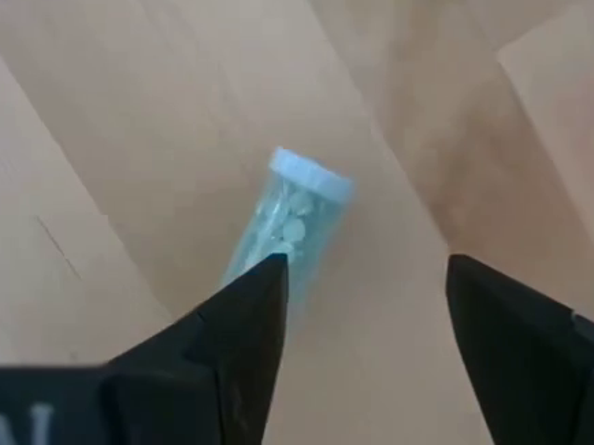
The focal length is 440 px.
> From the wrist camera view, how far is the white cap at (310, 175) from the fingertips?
about 3.3 centimeters
